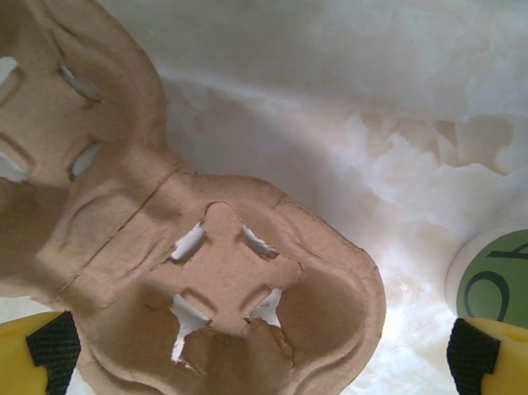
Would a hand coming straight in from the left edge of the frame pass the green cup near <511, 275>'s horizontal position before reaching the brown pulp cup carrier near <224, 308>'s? No
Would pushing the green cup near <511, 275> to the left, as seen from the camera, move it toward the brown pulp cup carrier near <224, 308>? Yes
